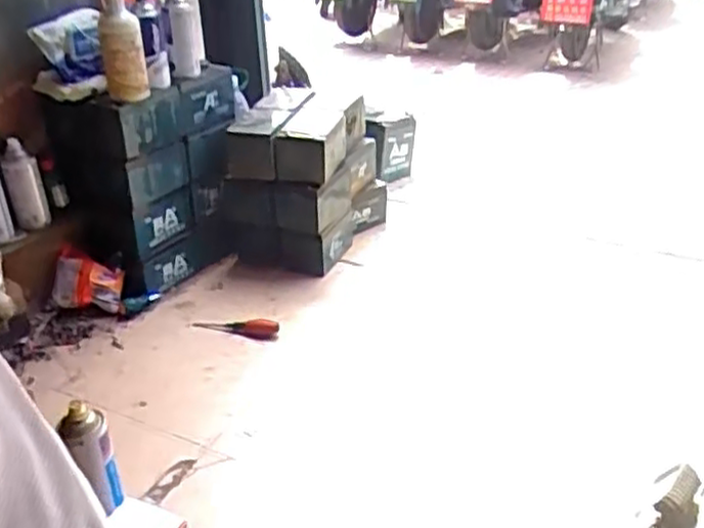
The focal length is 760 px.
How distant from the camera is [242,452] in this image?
1110 millimetres

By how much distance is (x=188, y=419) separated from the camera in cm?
115.1

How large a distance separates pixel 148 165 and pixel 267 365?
413 millimetres

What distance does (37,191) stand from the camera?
1.312 m

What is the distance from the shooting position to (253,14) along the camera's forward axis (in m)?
1.358

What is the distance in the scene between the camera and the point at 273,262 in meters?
1.563

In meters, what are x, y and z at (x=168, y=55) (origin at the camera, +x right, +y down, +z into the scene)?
(-0.318, -0.361, 1.308)

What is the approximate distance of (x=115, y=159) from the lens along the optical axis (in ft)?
4.305

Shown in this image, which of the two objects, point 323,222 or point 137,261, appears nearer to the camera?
point 137,261

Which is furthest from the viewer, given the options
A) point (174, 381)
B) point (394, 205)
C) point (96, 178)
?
point (394, 205)

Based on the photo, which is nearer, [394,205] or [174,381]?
[174,381]

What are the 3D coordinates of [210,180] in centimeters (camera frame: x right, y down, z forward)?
(-28.7, -16.9, 153.1)

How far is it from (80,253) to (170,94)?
13.53 inches

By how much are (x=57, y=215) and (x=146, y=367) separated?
13.89 inches

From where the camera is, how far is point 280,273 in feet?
5.146

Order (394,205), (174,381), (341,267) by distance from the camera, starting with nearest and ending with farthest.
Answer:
(174,381) → (341,267) → (394,205)

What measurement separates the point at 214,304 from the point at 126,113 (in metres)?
0.382

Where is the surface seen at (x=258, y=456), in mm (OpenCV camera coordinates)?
(-138, 284, 1115)

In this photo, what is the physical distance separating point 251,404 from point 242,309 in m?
0.272

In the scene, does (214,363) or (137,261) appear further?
(137,261)

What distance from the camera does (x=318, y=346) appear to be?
4.506 ft

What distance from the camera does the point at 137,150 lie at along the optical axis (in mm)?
1385

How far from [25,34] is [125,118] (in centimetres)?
21.1
